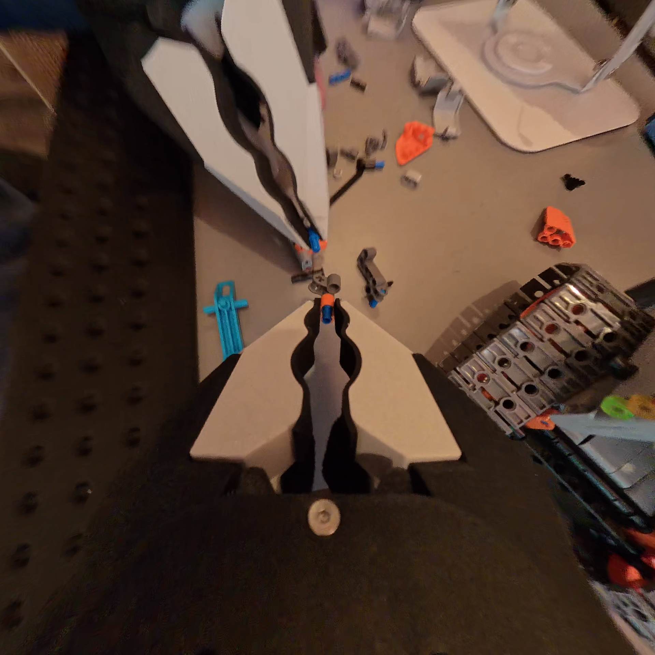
- What distance separates the grey connector at [333, 282] from point [217, 244]?
- 11.6 cm
- How far away from the viewer does point [253, 449] sit?
- 6.4 cm
- Need to know if the grey connector at [333, 282] is further from the camera than point [217, 244]. Write 1 for yes and 0 for no.
- 0
- How far off is point [610, 44] from whoever took this picture?
- 32.2 cm
